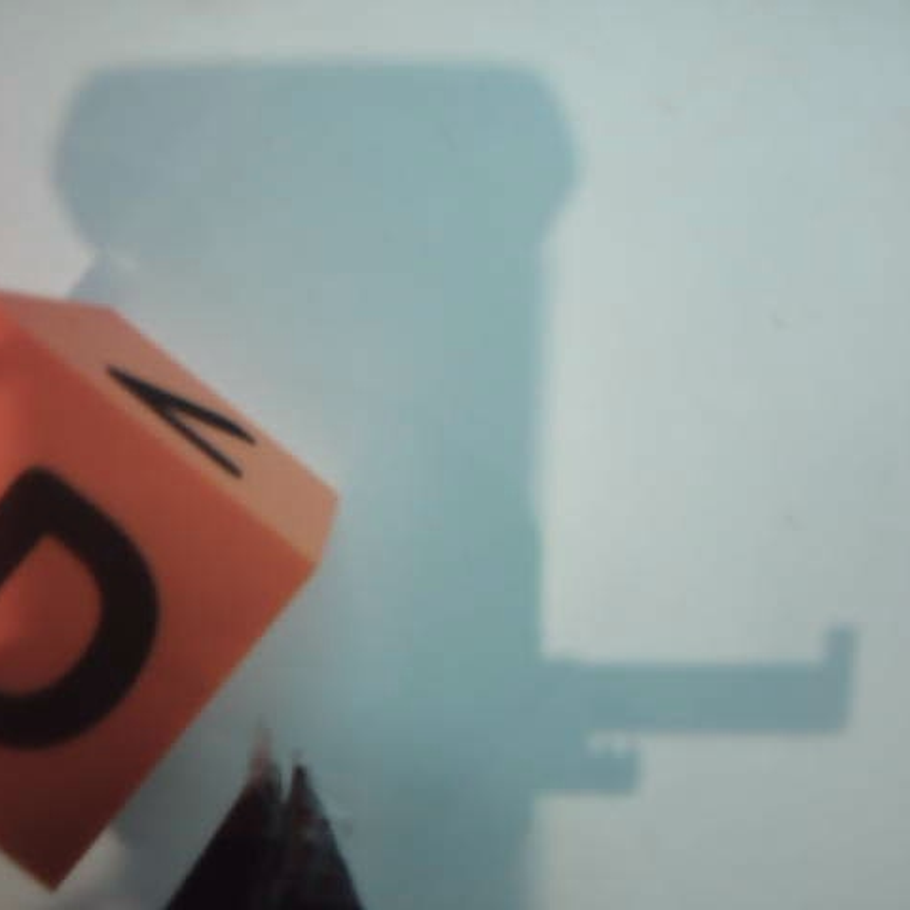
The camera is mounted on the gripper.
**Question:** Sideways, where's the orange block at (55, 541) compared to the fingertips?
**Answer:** 0.027m to the left.

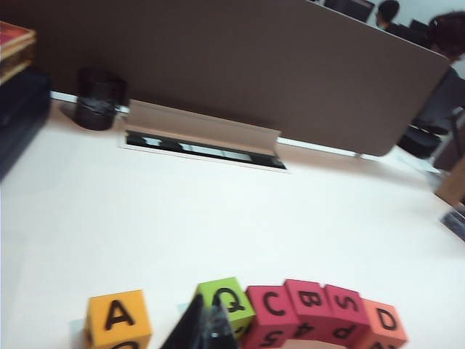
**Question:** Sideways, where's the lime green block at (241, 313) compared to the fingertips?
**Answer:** 0.011m to the right.

